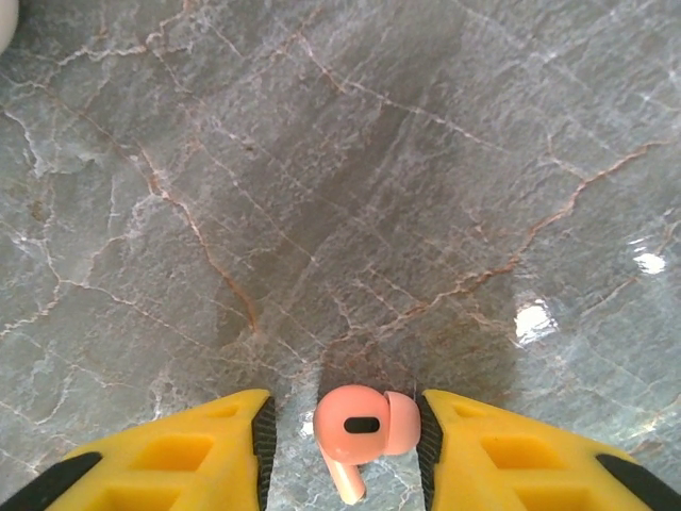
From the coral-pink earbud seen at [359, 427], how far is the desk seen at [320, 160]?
about 5.1 cm
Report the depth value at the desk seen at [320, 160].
about 7.7 cm
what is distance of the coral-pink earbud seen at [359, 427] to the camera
about 7.9 cm
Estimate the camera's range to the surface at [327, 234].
about 8.1 cm
